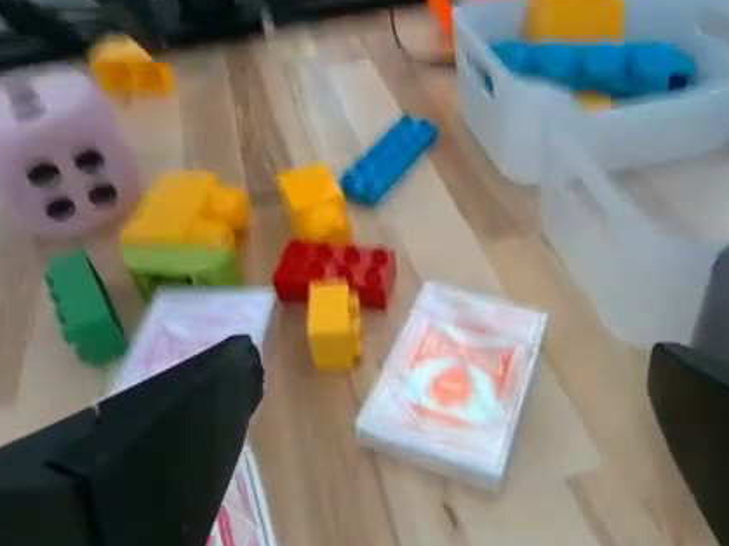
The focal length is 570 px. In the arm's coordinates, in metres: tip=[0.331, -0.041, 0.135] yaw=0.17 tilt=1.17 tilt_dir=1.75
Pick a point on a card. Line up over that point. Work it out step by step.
Card: at (446, 400)
Where the gripper would land: below the picture
Error right in the picture ≈ 0.004 m
Error up in the picture ≈ 0.075 m
Picture right, in the arm's axes = (cos(yaw), sin(yaw)) = (cos(0.17), sin(0.17)) = (0.986, 0.169)
Picture up, in the arm's axes = (-sin(yaw), cos(yaw)) = (-0.169, 0.986)
Move = error right × picture right + error up × picture up = 0.004 × (0.986, 0.169) + 0.075 × (-0.169, 0.986) = (-0.009, 0.075) m
New position = tip + move = (0.331, -0.041) + (-0.009, 0.075) = (0.322, 0.034) m
Length of the move = √((-0.009)² + 0.075²) = 0.076 m
Lined up before the move (within 0.02 m)? 0.076 ≥ 0.02, so no
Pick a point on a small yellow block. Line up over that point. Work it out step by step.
Small yellow block: at (334, 327)
Where the gripper would land: below the picture
Error right in the picture ≈ -0.047 m
Error up in the picture ≈ 0.109 m
Picture right, in the arm's axes = (cos(yaw), sin(yaw)) = (cos(0.17), sin(0.17)) = (0.986, 0.169)
Picture up, in the arm's axes = (-sin(yaw), cos(yaw)) = (-0.169, 0.986)
Move = error right × picture right + error up × picture up = -0.047 × (0.986, 0.169) + 0.109 × (-0.169, 0.986) = (-0.065, 0.100) m
New position = tip + move = (0.331, -0.041) + (-0.065, 0.100) = (0.266, 0.059) m
Length of the move = √((-0.065)² + 0.100²) = 0.119 m
Lined up before the move (within 0.02 m)? 0.119 ≥ 0.02, so no
